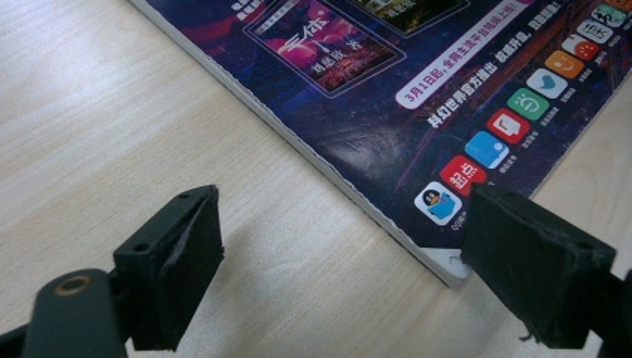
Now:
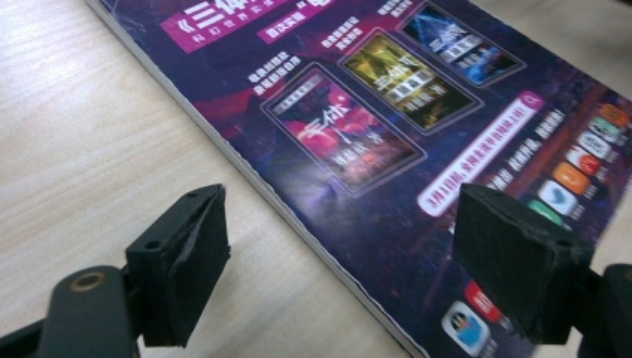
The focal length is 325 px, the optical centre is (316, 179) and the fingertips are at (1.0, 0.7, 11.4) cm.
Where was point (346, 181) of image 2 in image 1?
[323, 84]
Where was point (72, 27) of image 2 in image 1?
out of view
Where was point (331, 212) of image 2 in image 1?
[307, 111]
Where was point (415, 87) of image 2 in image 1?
out of view
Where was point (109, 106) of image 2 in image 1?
[110, 45]
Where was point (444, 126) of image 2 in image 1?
[426, 27]
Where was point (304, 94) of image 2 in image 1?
[284, 14]
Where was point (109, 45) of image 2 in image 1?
out of view
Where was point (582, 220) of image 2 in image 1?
[572, 101]
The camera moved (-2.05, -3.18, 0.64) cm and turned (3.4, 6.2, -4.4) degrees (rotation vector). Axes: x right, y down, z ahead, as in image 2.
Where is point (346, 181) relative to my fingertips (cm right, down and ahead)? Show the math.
In image 1: (323, 84)
Lens distortion: small
With the camera's turn undone = (323, 84) rotated by (-3.4, -6.2, 4.4) degrees = (294, 104)
Disparity in y = 104 - 181 = -77 px
Pixels from centre = 104 - 179 = -75 px
Depth = (focal length * move down - pixels from centre * move ahead) / disparity = (325 * (-3.18) - (-75) * 0.64) / (-77) = (-1033.5 - (-48)) / (-77) = -985.5 / (-77) = 12.8 cm
Right of the camera = (x - centre x) * depth / focal length = (346 - 316) * 12.8 / 325 = 1.2 cm
Down from the camera = (y - centre y) * depth / focal length = (181 - 179) * 12.8 / 325 = 0.1 cm
From the fingertips = (right, down, depth) - fingertips = (1.2, 0.1, 12.8) - (1.0, 0.7, 11.4) = (0.2, -0.6, 1.4) cm
Between the fingers? no
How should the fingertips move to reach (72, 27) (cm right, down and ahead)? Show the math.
In image 1: out of view, so can't triangulate
Depth by eye ≈ 16.1 cm
Right of the camera = (x - centre x) * depth / focal length = (72 - 316) * 16.1 / 325 = -12.1 cm
Down from the camera = (y - centre y) * depth / focal length = (27 - 179) * 16.1 / 325 = -7.5 cm
From the fingertips = (right, down, depth) - fingertips = (-12.1, -7.5, 16.1) - (1.0, 0.7, 11.4) = (-13.1, -8.2, 4.7) cm
Between the fingers? no
